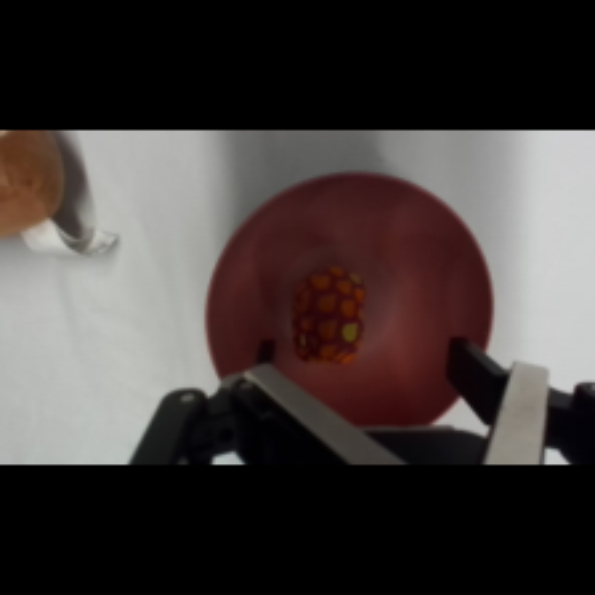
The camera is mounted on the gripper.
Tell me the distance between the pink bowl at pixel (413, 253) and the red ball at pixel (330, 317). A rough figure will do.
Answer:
8 centimetres.
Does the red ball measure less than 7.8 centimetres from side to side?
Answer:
Yes.
